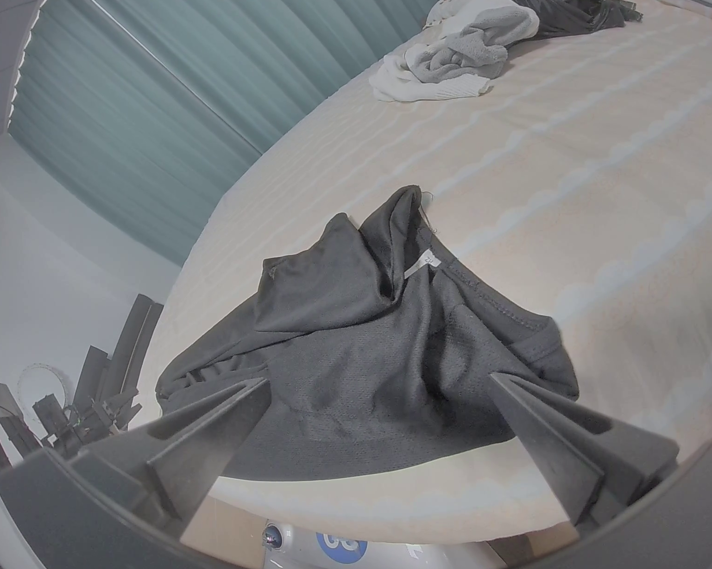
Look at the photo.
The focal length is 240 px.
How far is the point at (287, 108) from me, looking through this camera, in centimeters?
It's roughly 129.0 cm from the lens.
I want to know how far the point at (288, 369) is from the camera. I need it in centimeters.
19.4 cm or so.
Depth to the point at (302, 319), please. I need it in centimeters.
The camera is 22.1 cm from the point at (302, 319).
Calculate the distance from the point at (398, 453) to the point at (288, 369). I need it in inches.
That's roughly 4.3 in.
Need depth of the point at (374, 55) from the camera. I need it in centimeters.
The camera is 107.5 cm from the point at (374, 55).
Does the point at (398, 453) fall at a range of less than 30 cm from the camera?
yes
